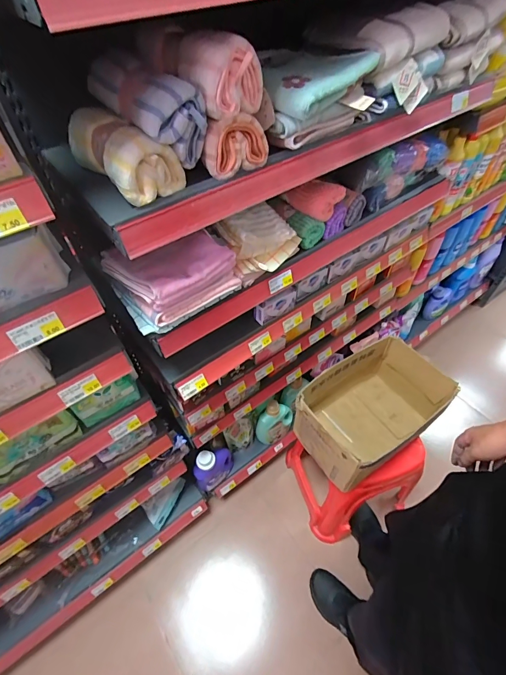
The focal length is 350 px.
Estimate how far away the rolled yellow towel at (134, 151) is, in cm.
46.7
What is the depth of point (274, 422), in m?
1.214
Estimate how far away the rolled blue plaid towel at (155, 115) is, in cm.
45.3
